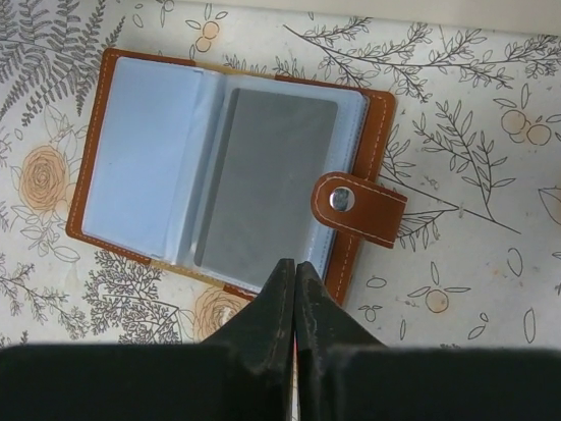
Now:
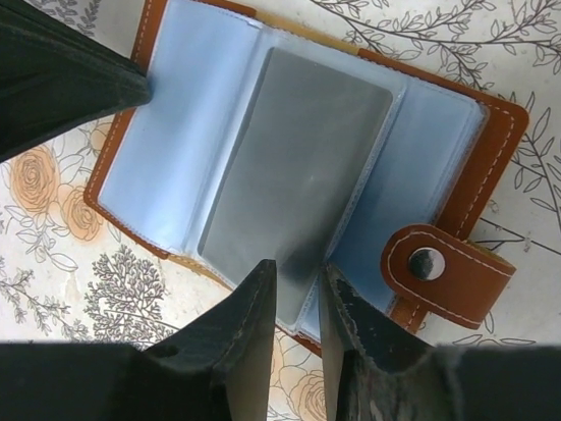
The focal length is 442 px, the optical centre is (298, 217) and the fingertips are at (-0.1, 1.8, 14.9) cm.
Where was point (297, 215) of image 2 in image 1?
[282, 208]
